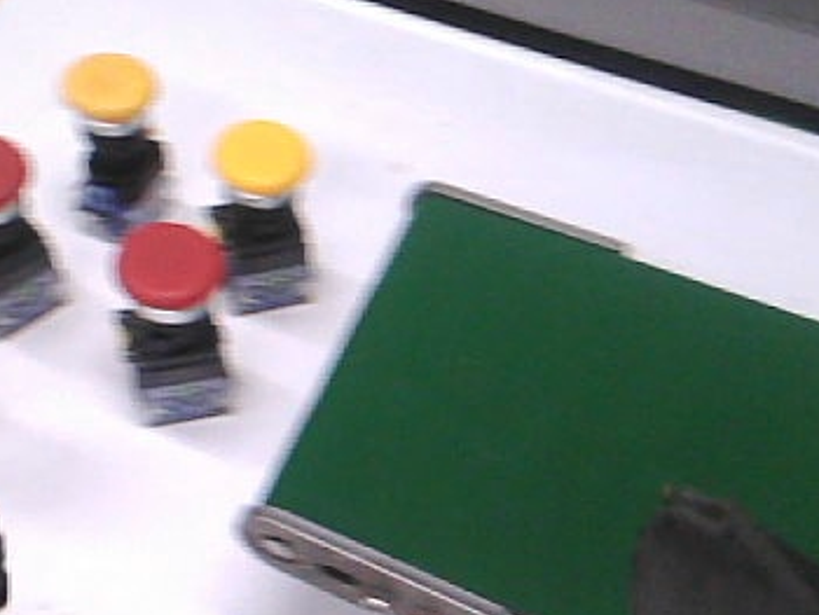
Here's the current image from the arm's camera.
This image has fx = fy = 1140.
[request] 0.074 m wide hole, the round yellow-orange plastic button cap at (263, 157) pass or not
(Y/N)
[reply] Y
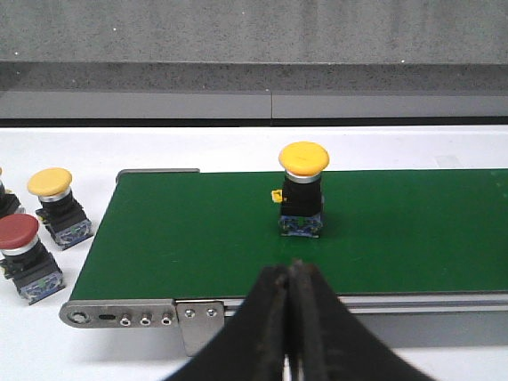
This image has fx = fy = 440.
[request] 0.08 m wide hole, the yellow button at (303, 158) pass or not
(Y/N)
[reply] Y
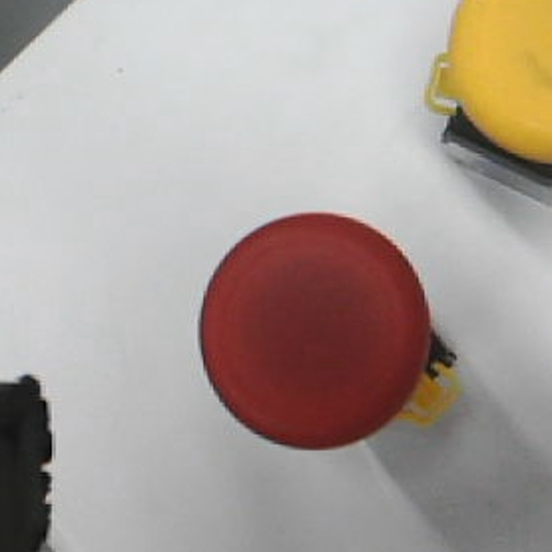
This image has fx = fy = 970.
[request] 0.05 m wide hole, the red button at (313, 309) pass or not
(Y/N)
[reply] Y
